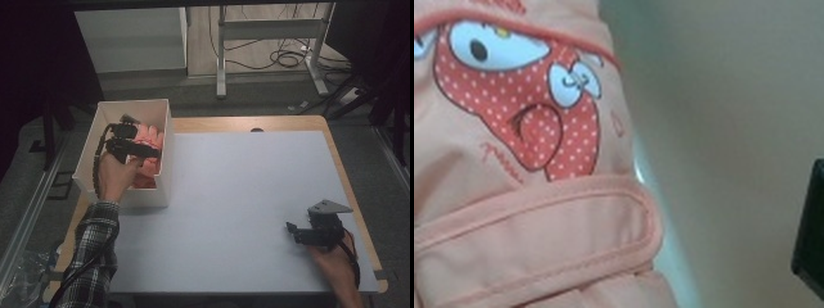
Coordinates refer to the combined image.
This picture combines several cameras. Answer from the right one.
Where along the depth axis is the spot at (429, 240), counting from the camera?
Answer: Approx. 4.2 inches
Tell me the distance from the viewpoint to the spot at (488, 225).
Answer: Approx. 4.4 inches
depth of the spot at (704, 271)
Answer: Approx. 7.9 inches
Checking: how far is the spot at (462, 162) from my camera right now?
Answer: Approx. 4.6 inches
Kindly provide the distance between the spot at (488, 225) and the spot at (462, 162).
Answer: Approx. 0.7 inches
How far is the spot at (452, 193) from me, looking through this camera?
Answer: Approx. 4.5 inches
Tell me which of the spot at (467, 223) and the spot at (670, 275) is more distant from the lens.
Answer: The spot at (670, 275)
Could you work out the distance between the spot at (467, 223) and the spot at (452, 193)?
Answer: Approx. 0.4 inches
